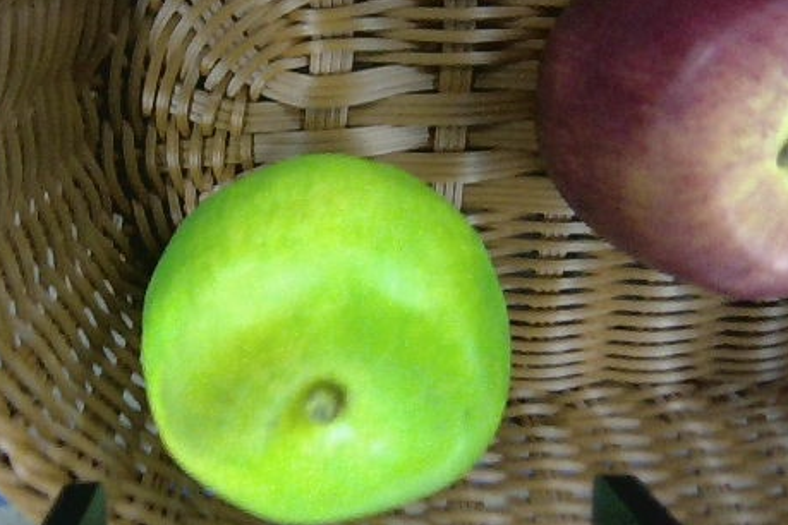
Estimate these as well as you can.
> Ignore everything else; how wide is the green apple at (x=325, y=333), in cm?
Something like 7.4cm.
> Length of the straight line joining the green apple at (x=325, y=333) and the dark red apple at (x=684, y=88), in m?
Roughly 0.082m in a straight line.
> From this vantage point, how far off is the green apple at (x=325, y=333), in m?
Its depth is about 0.148m.
